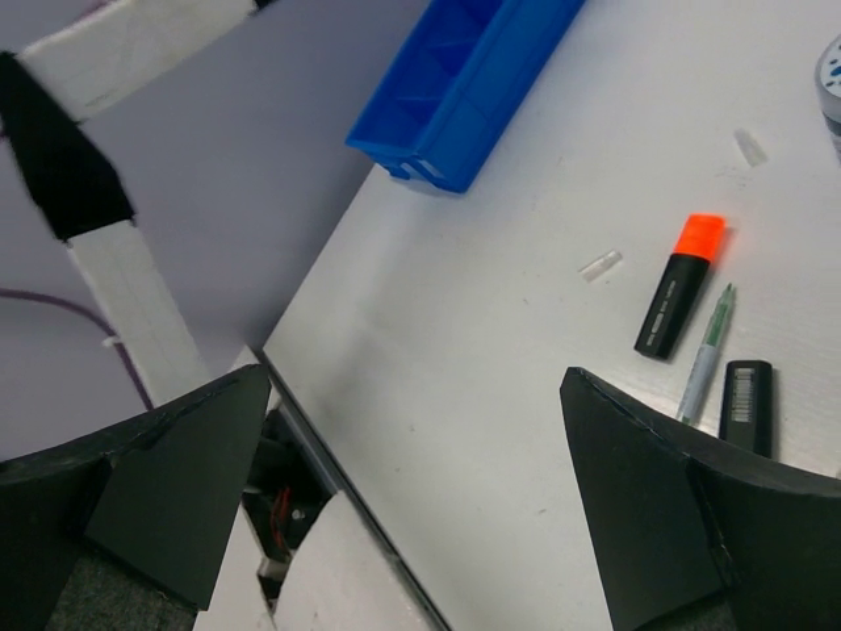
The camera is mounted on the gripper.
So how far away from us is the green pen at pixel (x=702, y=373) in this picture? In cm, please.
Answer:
Around 31.6 centimeters.
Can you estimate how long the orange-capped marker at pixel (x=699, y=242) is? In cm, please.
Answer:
That's around 10.6 centimeters.
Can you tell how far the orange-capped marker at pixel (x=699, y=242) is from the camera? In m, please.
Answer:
Close to 0.346 meters.
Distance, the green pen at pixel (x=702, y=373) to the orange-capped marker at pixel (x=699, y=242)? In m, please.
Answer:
Estimated: 0.091 meters.
